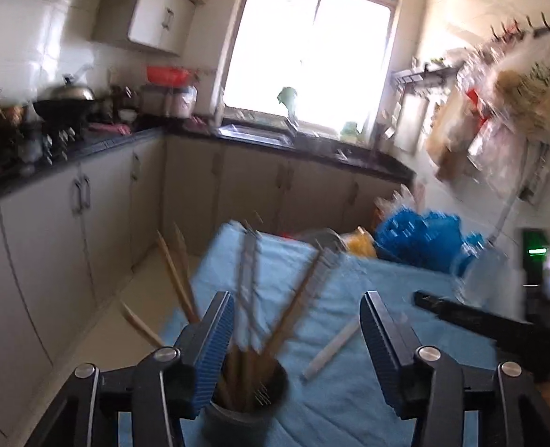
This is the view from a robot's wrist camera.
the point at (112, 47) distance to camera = 1.34m.
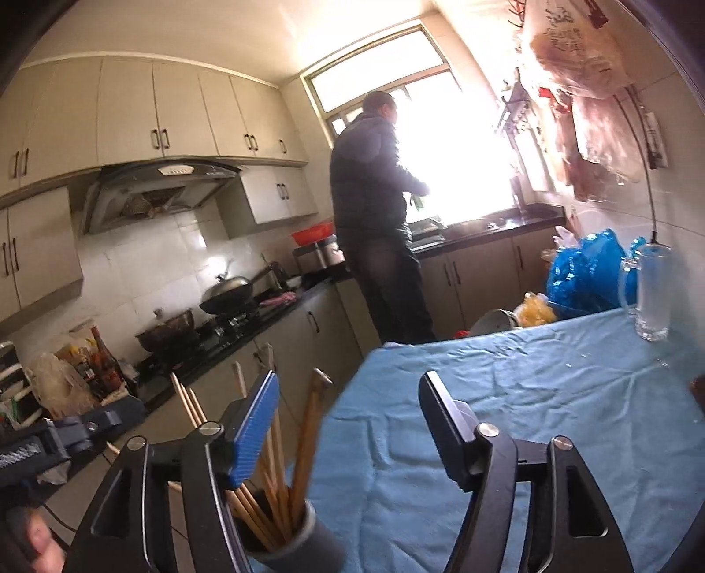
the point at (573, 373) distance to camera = 0.29m.
